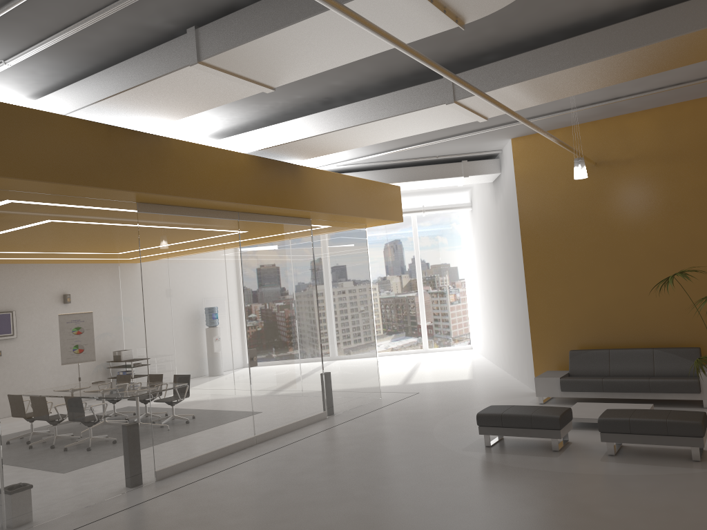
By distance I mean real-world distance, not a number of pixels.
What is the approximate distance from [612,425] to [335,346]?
493 centimetres

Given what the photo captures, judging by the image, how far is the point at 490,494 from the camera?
572cm

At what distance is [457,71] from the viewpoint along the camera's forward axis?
7258mm

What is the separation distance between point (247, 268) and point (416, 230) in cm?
1082

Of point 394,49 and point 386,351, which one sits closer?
point 394,49

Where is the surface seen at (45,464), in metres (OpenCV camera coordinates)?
(-3.05, 1.98, 6.07)

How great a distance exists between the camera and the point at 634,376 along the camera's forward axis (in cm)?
935

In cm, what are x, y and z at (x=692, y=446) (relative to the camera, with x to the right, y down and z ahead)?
(341, 183, 616)

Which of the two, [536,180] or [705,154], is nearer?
[705,154]

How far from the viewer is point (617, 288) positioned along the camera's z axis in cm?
997

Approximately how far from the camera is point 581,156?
9287 millimetres

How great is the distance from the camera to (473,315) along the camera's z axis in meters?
17.9

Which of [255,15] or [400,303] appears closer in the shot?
[255,15]

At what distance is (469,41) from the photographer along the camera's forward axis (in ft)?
21.0

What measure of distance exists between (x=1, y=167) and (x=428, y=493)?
4973 mm

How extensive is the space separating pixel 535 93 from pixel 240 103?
3.57 m

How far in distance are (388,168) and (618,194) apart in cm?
454

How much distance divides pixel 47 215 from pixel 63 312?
102 cm

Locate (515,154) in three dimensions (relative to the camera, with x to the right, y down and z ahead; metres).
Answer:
(2.88, -1.96, 10.88)

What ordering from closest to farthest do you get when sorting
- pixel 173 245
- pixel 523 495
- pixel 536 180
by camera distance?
1. pixel 523 495
2. pixel 173 245
3. pixel 536 180

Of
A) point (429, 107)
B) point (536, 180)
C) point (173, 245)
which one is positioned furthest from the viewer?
point (536, 180)

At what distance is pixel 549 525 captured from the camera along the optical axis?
489 centimetres

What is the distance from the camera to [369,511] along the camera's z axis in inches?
219
